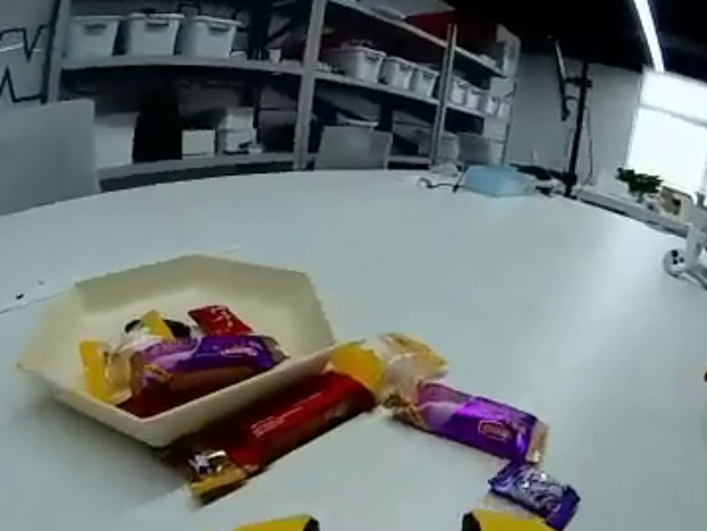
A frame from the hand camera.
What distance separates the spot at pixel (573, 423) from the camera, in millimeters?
About 217 mm from the camera.

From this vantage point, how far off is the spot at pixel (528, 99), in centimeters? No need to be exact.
Maybe 483 cm.

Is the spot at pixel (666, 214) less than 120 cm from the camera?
no

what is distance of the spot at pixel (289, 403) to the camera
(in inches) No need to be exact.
The depth is 8 in.

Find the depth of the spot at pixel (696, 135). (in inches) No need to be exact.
I'd estimate 145 in.

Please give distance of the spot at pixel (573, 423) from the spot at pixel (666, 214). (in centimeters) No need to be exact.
~332 cm

